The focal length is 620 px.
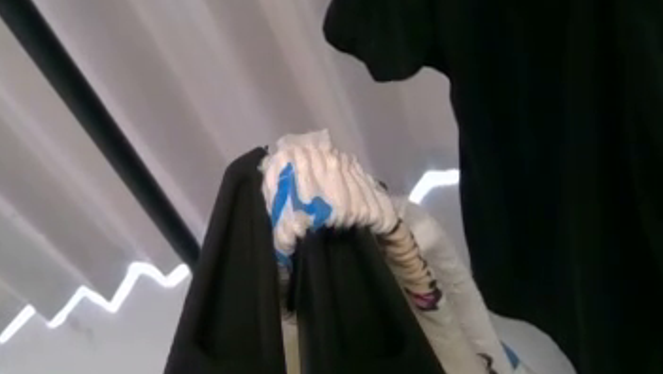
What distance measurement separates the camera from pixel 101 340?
1453 millimetres

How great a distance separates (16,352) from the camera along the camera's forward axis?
1495mm

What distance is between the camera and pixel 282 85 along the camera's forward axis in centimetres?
118.2

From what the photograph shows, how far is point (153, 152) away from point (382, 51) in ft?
2.732

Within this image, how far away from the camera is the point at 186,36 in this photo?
3.462 feet

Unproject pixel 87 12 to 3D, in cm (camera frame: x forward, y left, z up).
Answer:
(97.8, 40.8, 29.5)

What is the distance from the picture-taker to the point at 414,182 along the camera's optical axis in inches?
56.33

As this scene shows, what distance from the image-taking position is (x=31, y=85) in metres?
1.048

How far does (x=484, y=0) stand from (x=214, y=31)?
0.715 m

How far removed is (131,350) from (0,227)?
0.423m

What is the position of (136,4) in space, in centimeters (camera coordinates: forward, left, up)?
(99.3, 32.7, 30.7)

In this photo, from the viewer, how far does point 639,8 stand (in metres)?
0.394

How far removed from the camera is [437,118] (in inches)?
51.40

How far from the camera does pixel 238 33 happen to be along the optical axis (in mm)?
1073

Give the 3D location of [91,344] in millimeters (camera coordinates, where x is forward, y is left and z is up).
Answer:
(1455, 596, -396)
